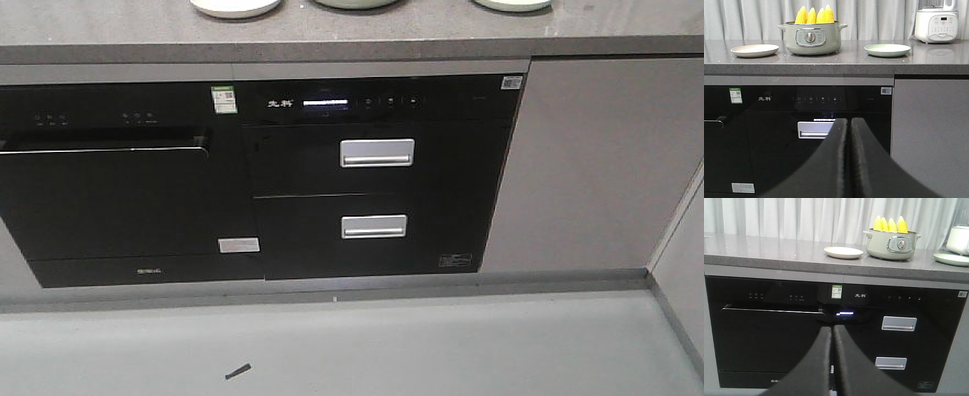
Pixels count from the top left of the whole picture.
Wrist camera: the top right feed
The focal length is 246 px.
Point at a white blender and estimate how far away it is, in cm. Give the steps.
Position in the image: (937, 9)
Edge pixels: (916, 5), (957, 7)
Size in pixels = sqrt((957 - 916)**2 + (7 - 5)**2) = 41 px
Actual size ~ 23.5 cm
Depth = focal length * actual size / size in pixels = 246 * 23.5 / 41 = 141.0 cm
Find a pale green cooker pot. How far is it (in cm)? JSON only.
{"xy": [811, 38], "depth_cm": 98.5}
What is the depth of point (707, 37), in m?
1.583
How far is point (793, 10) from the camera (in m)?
1.503
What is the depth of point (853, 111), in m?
0.979
